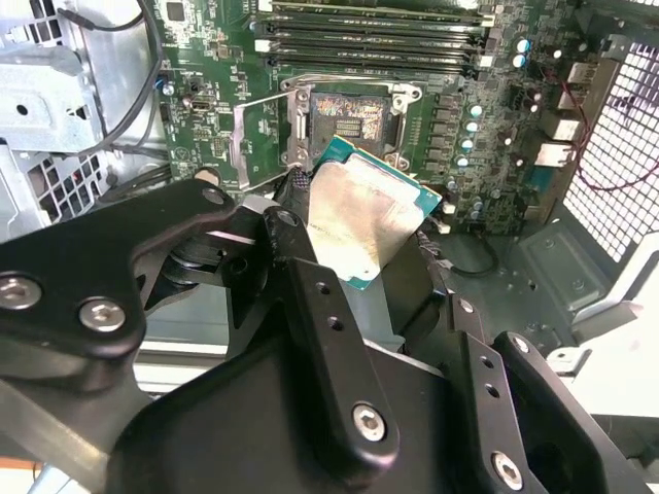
Depth-wise, which is further back, the spot at pixel x=204, y=182 or the spot at pixel x=564, y=325?
A. the spot at pixel x=564, y=325
B. the spot at pixel x=204, y=182
A.
Compared with the spot at pixel x=467, y=47, is the spot at pixel x=500, y=376 farther from the camera?
A. No
B. Yes
A.
How far is the spot at pixel x=467, y=47 from the spot at pixel x=204, y=182?
A. 16.4 inches
B. 5.4 inches
C. 9.4 inches
C.
Between the spot at pixel x=653, y=159 and the spot at pixel x=485, y=250, what's closest to the camera?
A. the spot at pixel x=485, y=250
B. the spot at pixel x=653, y=159
B.
Work out how far the spot at pixel x=610, y=223 is from the camera's viewpoint.
A. 10.0 inches
B. 4.8 inches
A.
How far are the spot at pixel x=610, y=223 and the spot at pixel x=485, y=250 from each other?
A. 4.1 inches
B. 2.5 inches
C. 6.7 inches
A.
how far is the spot at pixel x=500, y=376 from the spot at pixel x=564, y=325 in real life
A. 5.0 inches
B. 3.2 inches
C. 7.7 inches
D. 2.1 inches
C.
